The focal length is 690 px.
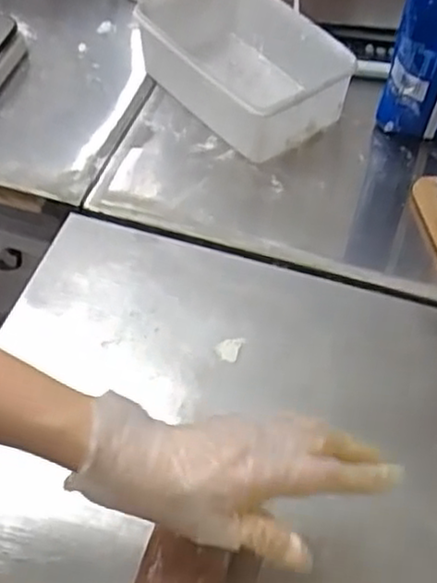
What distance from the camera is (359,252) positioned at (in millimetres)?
682

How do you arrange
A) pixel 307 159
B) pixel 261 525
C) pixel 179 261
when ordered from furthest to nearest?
pixel 307 159, pixel 179 261, pixel 261 525

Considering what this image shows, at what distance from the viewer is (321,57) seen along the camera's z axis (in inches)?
30.16

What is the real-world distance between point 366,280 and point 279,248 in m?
0.091

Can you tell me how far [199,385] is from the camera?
0.603 metres

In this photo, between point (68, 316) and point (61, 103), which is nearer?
point (68, 316)

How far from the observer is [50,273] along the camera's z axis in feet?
2.198

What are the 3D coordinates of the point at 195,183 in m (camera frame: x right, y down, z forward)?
(-0.023, -0.112, 0.737)

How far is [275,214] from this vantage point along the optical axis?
0.714 meters

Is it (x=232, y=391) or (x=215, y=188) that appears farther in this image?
(x=215, y=188)

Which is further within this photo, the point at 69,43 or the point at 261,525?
the point at 69,43

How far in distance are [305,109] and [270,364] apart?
1.020ft

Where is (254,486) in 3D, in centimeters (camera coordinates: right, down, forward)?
(2.1, 11.2, 39.2)

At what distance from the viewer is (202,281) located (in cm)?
66.3

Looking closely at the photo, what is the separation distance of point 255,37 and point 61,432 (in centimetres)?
60.9

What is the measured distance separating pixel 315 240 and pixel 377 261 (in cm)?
6.4

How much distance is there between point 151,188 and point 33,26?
36.2 centimetres

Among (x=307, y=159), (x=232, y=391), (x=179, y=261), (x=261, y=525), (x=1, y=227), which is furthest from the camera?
(x=1, y=227)

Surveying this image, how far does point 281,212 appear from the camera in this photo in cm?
71.6

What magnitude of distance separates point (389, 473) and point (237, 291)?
280 mm

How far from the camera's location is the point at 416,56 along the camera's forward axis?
68.1 cm

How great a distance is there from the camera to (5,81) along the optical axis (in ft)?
2.839

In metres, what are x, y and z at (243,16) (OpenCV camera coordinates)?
(0.031, -0.323, 0.841)
